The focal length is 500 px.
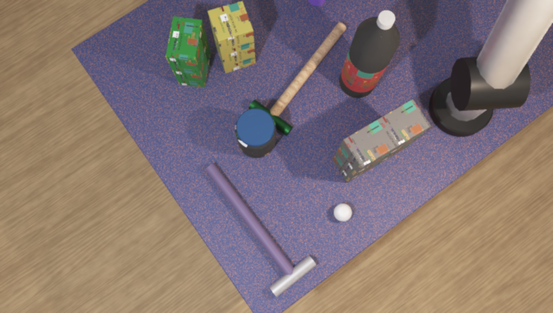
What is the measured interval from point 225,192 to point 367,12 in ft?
1.856

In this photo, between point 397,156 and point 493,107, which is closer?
point 493,107

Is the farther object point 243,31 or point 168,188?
point 168,188

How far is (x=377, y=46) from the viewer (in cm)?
94.4

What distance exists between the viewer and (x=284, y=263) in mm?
1082

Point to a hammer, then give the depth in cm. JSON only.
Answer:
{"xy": [262, 236], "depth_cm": 109.4}

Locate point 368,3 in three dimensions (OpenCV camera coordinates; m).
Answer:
(0.230, -0.381, 1.245)

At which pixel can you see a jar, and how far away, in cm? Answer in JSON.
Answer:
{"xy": [255, 133], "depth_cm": 105.0}

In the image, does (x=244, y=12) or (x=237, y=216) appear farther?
(x=237, y=216)

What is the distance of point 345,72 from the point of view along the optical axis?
3.637 ft

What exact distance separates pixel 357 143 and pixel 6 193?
1.393 metres

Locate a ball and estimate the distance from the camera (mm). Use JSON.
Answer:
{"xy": [342, 212], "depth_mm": 1093}

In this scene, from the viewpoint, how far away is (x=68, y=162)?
1.815 metres

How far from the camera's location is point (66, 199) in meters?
1.786

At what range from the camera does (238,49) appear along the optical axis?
43.21 inches

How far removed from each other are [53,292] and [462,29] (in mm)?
1530

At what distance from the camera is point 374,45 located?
94.4 centimetres

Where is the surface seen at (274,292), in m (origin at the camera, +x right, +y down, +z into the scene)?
(-0.003, 0.290, 1.068)

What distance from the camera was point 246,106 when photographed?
1184 millimetres

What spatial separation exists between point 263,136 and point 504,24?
49.6 cm
